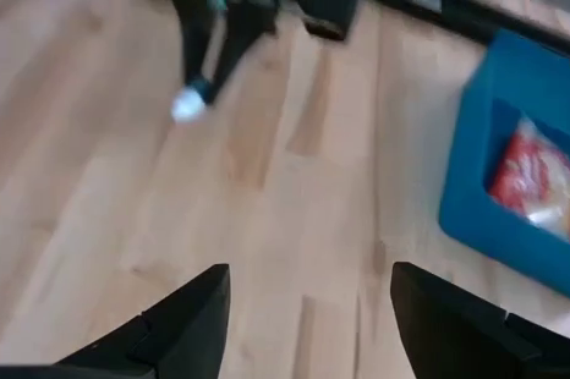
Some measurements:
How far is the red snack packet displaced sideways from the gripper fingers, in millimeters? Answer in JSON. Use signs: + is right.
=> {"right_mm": 244}
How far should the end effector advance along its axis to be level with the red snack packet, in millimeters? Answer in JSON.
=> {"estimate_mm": 283}
